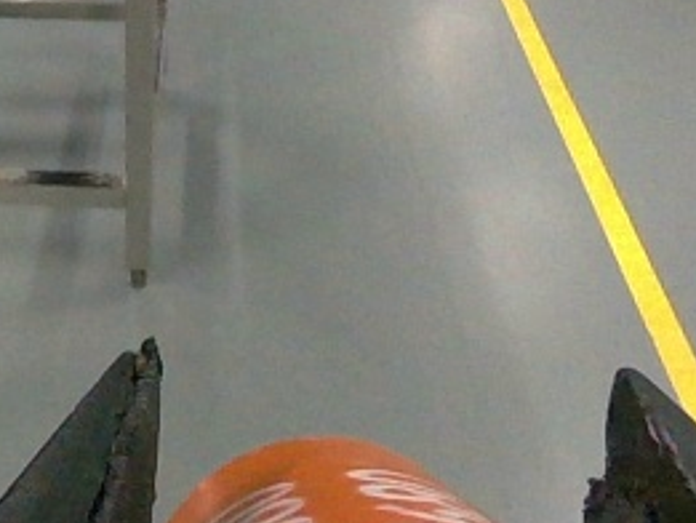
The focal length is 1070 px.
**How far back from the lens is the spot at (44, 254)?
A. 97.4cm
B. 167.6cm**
B

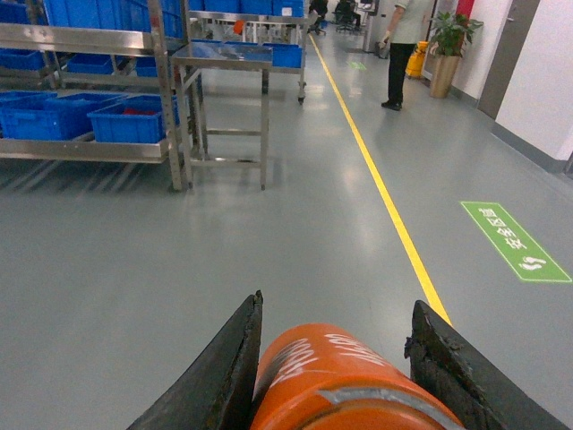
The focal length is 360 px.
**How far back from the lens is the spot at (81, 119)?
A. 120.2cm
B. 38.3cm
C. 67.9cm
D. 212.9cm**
D

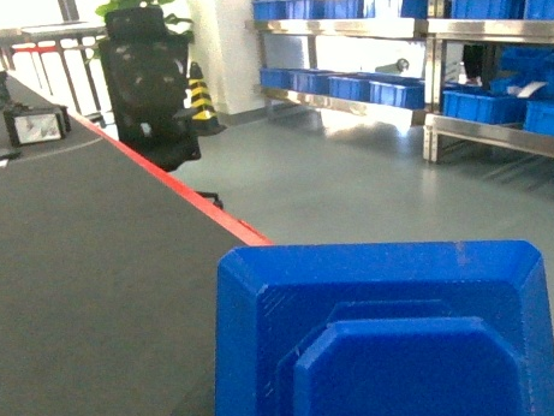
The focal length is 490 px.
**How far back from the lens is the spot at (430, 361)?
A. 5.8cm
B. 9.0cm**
A

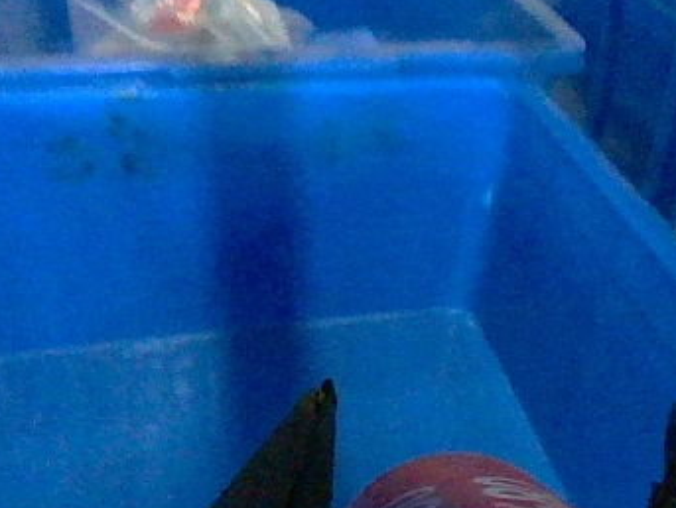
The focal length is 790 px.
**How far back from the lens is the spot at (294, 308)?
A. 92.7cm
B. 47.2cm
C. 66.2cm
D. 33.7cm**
B

